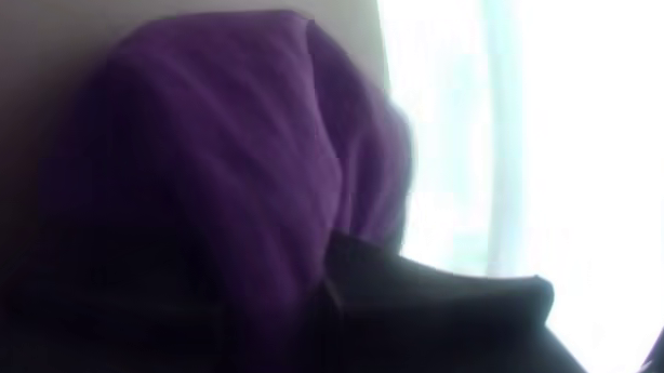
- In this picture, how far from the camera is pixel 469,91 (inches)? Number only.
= 18.3
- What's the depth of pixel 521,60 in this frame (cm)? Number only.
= 43.0
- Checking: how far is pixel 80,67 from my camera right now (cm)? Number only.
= 8.9
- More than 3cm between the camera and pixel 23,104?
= yes
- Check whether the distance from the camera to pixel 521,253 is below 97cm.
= yes
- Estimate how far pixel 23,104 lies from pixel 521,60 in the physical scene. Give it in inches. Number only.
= 20.2
